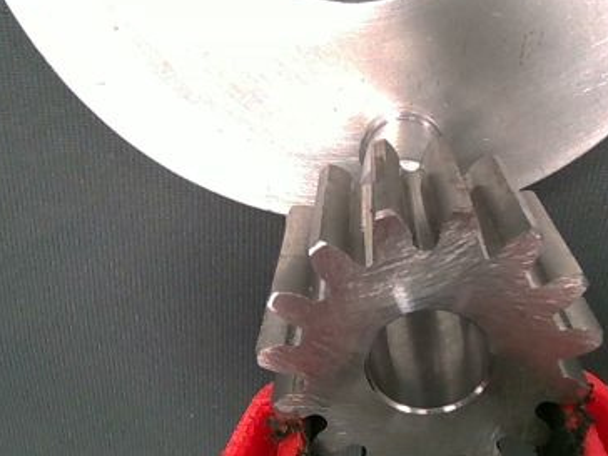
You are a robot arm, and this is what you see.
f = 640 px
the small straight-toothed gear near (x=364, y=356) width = 4 cm
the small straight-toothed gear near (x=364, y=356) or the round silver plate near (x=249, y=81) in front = the small straight-toothed gear
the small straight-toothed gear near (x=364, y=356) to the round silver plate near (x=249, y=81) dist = 6 cm
